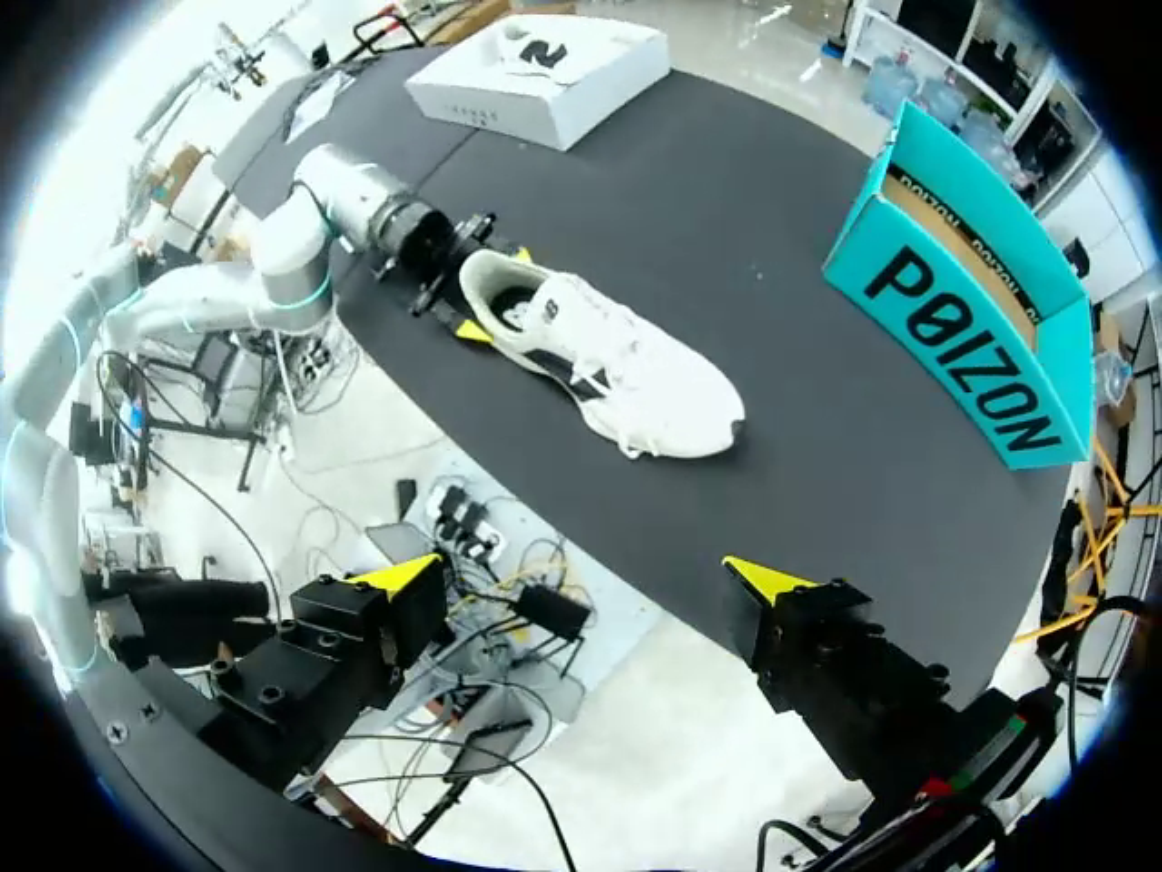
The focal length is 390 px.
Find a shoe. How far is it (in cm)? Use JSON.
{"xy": [643, 389], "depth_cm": 31.4}
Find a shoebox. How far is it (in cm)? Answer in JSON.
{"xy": [531, 100], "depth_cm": 36.5}
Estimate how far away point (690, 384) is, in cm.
31.1
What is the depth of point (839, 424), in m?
0.341
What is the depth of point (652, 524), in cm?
36.9
